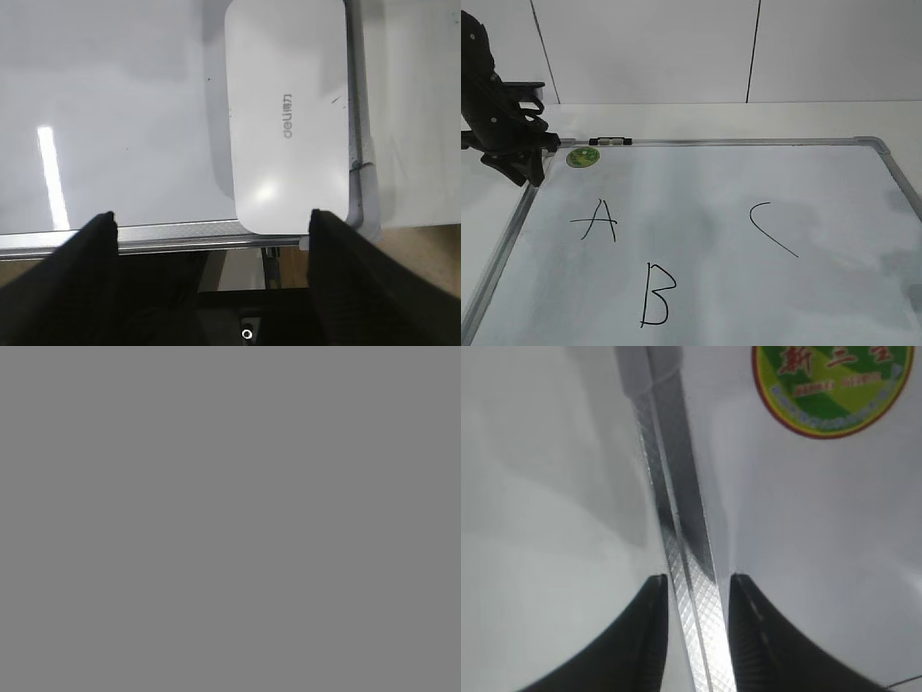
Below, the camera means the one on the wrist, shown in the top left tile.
How far am I from the board located at (119, 100), measured at the fingertips, in cm? Spell it out.
=> sixteen centimetres
Is the separation between the eraser located at (287, 109) and the tool tip below 26 centimetres? True or false?
=> true
